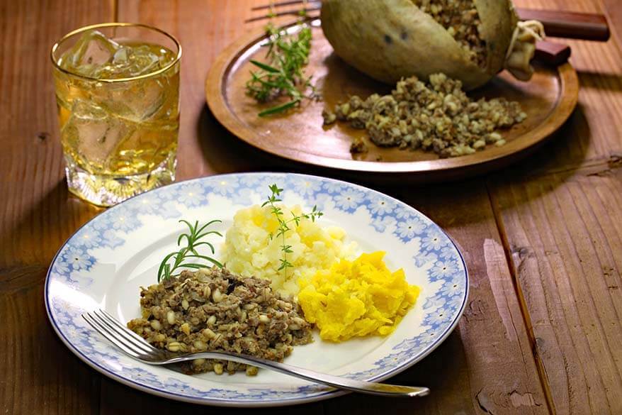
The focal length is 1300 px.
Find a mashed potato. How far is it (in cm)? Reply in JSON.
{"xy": [269, 252], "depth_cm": 79.2}
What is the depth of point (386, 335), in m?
0.756
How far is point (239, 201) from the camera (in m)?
0.874
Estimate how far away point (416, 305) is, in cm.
77.4
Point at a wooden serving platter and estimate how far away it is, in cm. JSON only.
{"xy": [338, 135], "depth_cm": 98.5}
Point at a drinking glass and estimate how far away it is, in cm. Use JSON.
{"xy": [117, 109], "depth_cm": 87.0}
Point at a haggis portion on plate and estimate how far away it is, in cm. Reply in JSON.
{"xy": [219, 318], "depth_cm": 73.8}
